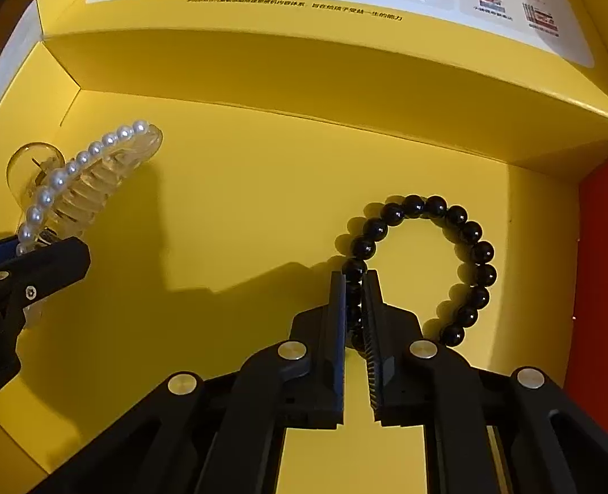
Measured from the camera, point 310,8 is 0.118 m away.
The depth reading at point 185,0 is 0.130 m.
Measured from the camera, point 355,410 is 0.130 m away.
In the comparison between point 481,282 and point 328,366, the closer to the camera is point 328,366.
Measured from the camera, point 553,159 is 0.129 m away.
